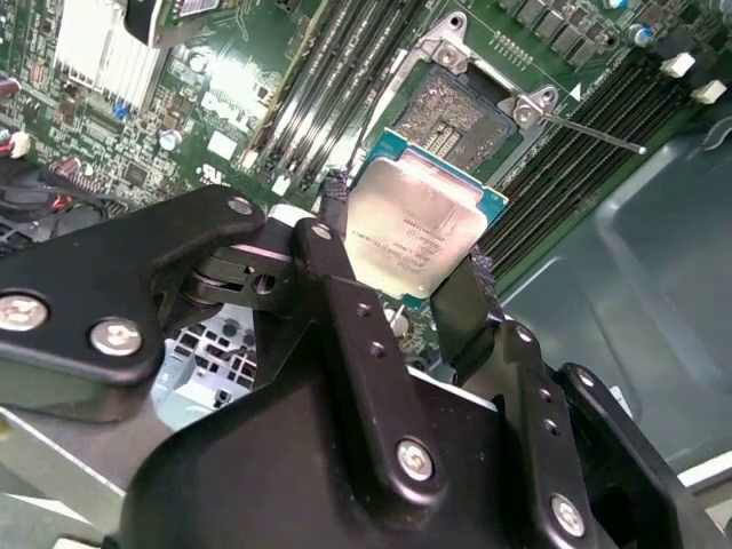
Prompt: What is the true 3D distance from the spot at (591, 195) to the cpu @ (418, 223)? A rough figure will do. Reply in plain English. Don't guess: give not visible if it isn't shown.
Response: The actual distance between the spot at (591, 195) and the cpu @ (418, 223) is close to 145 mm.

